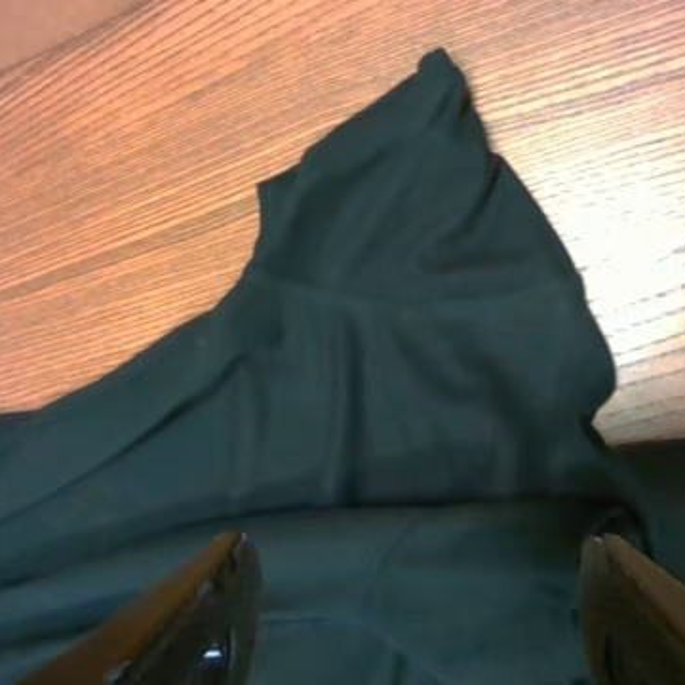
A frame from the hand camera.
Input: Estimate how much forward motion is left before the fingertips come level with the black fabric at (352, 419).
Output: 246 mm
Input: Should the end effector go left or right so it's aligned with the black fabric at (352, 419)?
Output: Left
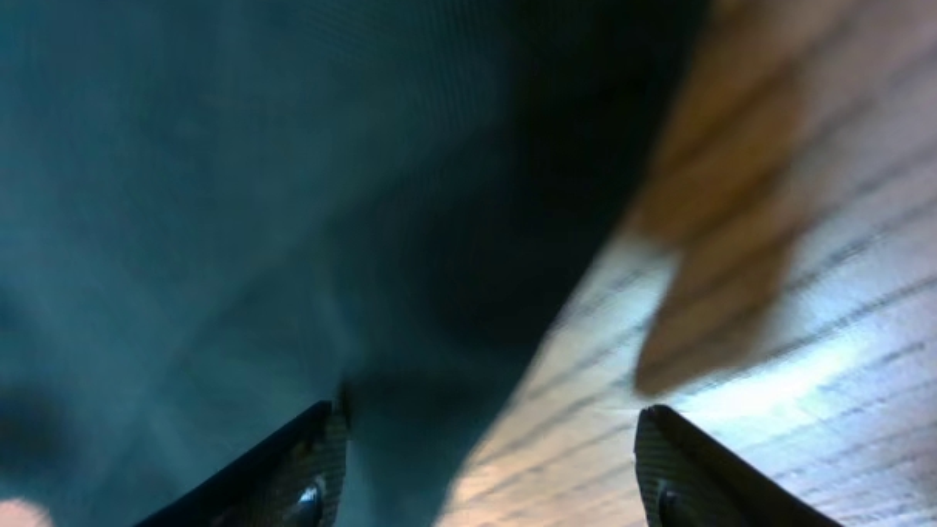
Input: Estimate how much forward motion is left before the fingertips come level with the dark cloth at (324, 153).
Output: 25 mm
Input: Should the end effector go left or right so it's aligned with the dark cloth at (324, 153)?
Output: Left
